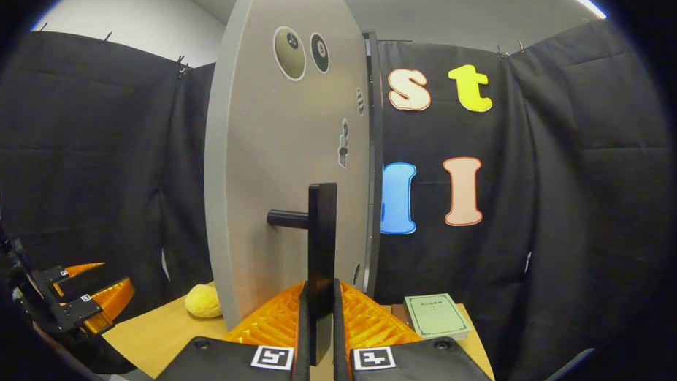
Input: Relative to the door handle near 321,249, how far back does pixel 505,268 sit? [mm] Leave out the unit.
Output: 604
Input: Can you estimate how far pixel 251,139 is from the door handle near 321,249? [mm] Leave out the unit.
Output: 72
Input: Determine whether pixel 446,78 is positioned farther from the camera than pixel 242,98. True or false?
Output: True
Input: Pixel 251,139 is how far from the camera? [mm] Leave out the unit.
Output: 107
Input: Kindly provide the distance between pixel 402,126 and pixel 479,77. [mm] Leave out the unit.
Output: 483
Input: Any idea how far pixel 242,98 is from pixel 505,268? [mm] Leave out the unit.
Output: 1042
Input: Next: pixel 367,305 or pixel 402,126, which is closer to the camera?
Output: pixel 367,305
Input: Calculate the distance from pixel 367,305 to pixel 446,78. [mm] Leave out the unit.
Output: 1028
